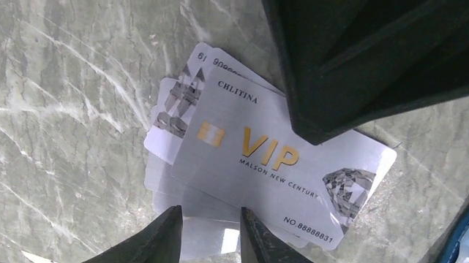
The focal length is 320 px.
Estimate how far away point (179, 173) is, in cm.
15.2
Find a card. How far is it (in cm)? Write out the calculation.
Position in the image: (305, 184)
Edge pixels: (193, 120), (364, 203)
Apparent size = sqrt((364 - 193)**2 + (203 - 120)**2) = 190 px
Real size ~ 8.7 cm
Distance = focal length * real size / apparent size = 320 * 8.7 / 190 = 14.7 cm
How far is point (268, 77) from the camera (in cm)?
13.3
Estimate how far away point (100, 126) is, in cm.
15.1
